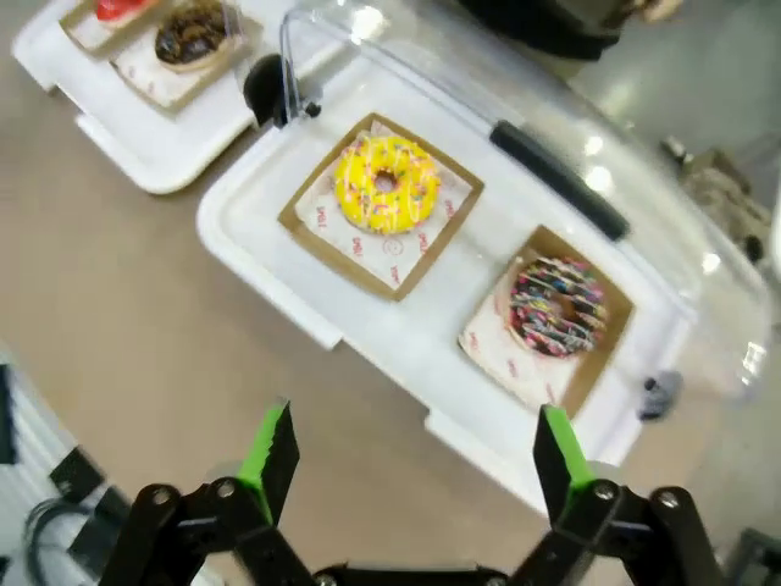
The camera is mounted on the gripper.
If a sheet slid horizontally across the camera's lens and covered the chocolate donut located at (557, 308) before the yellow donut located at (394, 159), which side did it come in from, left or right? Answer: Right
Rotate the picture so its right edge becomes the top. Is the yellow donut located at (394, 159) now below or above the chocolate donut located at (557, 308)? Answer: Below
